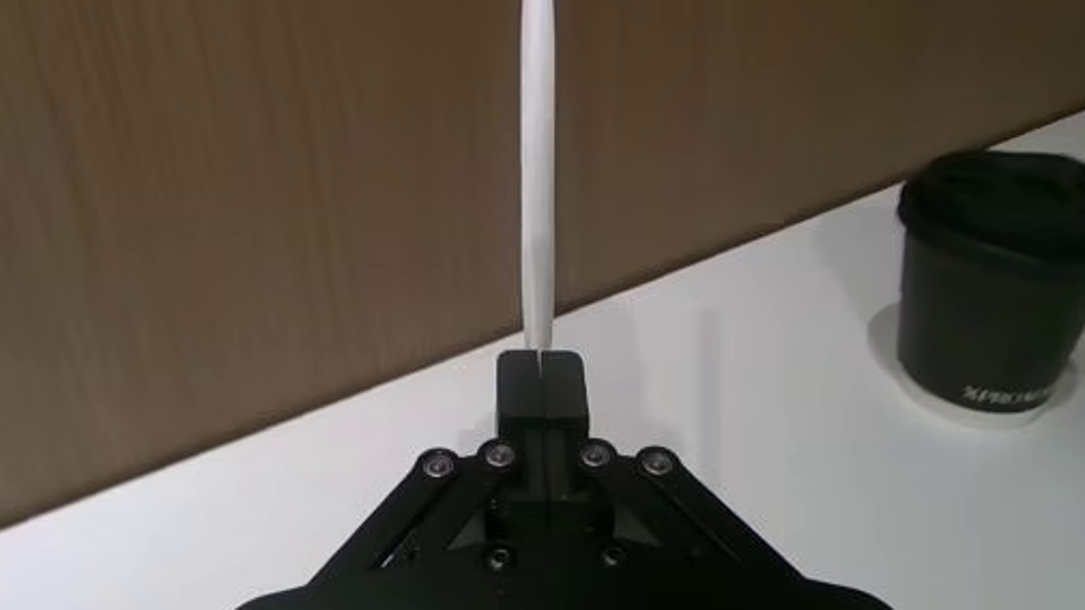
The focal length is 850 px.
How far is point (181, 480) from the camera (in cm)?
37.2
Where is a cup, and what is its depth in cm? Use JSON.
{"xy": [1017, 237], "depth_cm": 32.7}
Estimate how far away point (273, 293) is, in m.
0.376
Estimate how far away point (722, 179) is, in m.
0.503
